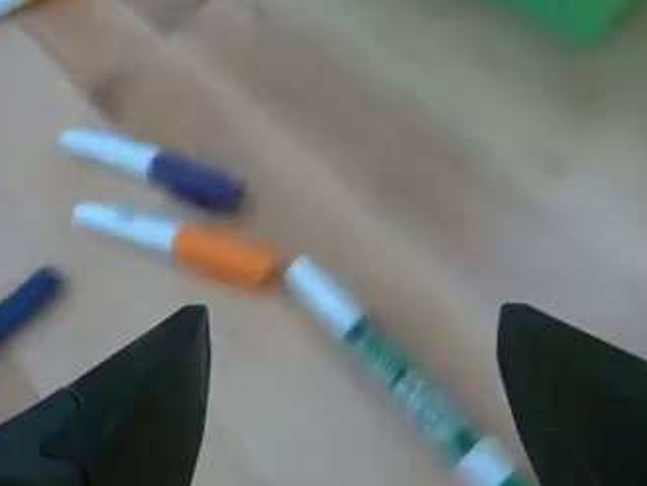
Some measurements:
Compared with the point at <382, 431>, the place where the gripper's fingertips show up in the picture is higher.
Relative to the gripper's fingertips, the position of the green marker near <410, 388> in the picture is lower.
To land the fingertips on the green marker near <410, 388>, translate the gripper 0.02 m right, 0.06 m down and 0.06 m forward.
